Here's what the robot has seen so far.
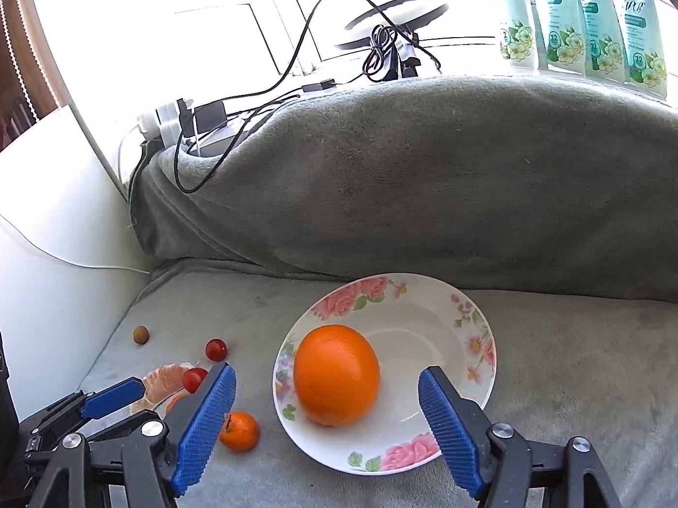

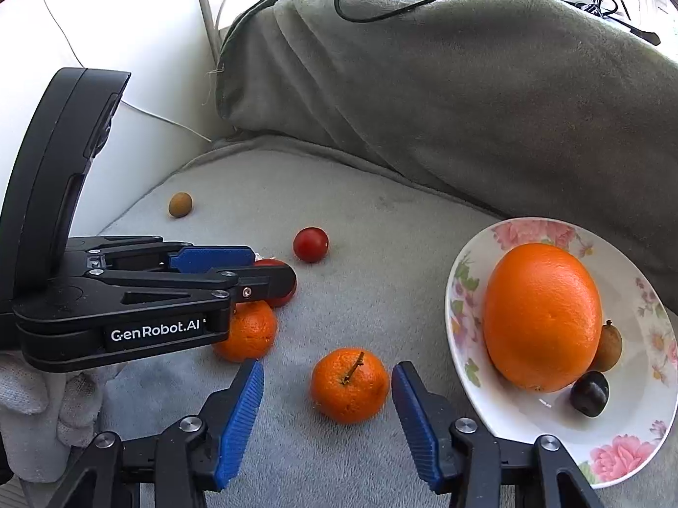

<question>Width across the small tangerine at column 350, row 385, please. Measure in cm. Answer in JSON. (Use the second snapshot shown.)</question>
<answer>{"estimate_cm": 3.6}</answer>
